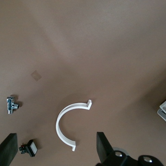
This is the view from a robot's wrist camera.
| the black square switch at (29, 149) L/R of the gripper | left |
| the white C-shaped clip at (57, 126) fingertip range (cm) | 30 |
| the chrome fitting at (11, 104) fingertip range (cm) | 32 |
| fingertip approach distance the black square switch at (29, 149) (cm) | 29 |
